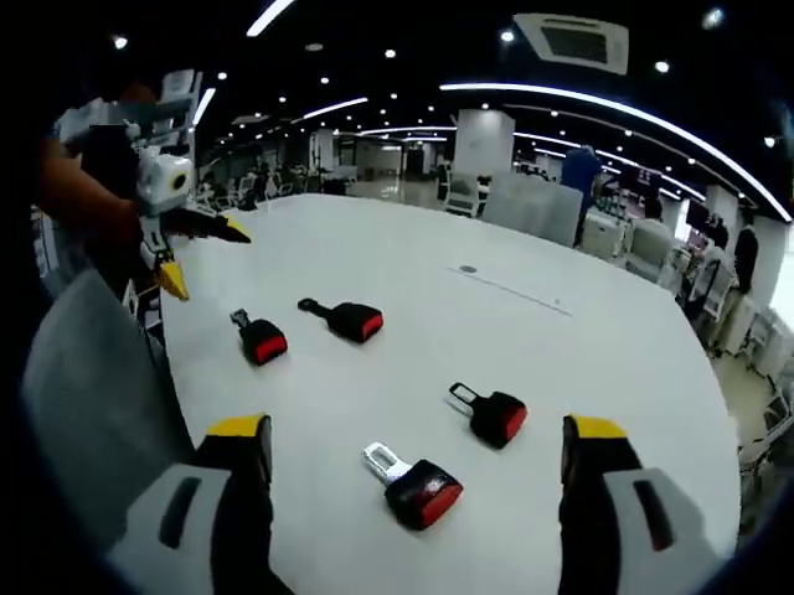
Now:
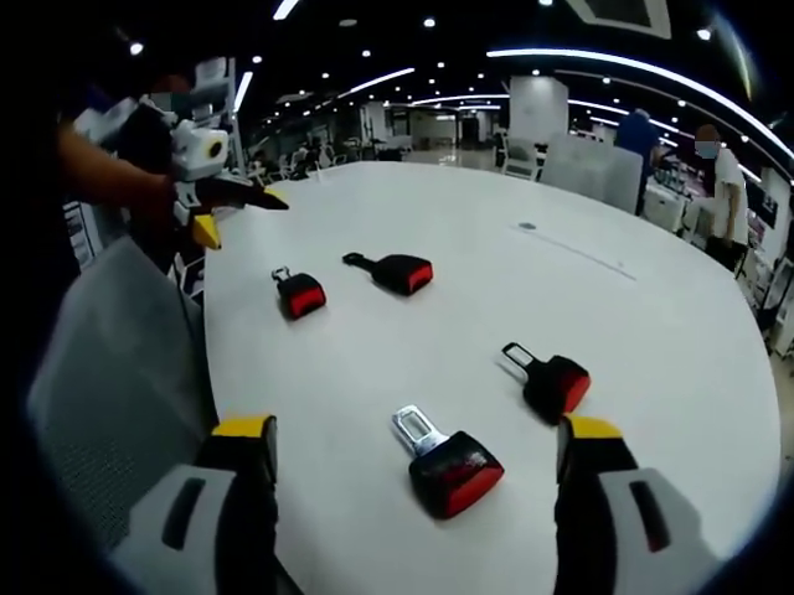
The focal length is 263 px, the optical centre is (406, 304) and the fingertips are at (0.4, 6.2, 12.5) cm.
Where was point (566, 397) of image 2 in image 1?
[507, 426]
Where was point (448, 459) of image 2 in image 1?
[416, 482]
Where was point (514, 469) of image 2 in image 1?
[470, 487]
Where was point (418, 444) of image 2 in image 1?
[388, 473]
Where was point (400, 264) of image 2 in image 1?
[352, 312]
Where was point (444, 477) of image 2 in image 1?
[415, 497]
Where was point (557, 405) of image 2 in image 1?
[500, 434]
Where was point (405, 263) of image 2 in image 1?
[357, 311]
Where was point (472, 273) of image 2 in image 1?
[418, 318]
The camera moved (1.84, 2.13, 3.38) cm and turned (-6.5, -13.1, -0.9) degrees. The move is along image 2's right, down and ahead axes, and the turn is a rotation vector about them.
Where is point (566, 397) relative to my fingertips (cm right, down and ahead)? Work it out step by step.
Match in image 1: (507, 426)
Lens distortion: too large to triangulate
Depth by eye ≈ 16.1 cm
Right of the camera ≈ 11.9 cm
Down from the camera ≈ 6.9 cm
From the fingertips = (right, down, depth) − fingertips = (11.9, 6.9, 16.1) − (0.4, 6.2, 12.5) = (11.5, 0.7, 3.6) cm
Is that point where the fingertips would close? no
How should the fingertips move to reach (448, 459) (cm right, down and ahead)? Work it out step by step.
Match in image 1: (416, 482)
Lens distortion: too large to triangulate
Depth by eye ≈ 13.7 cm
Right of the camera ≈ 2.5 cm
Down from the camera ≈ 9.3 cm
From the fingertips = (right, down, depth) − fingertips = (2.5, 9.3, 13.7) − (0.4, 6.2, 12.5) = (2.1, 3.1, 1.2) cm
Is that point where the fingertips would close? no
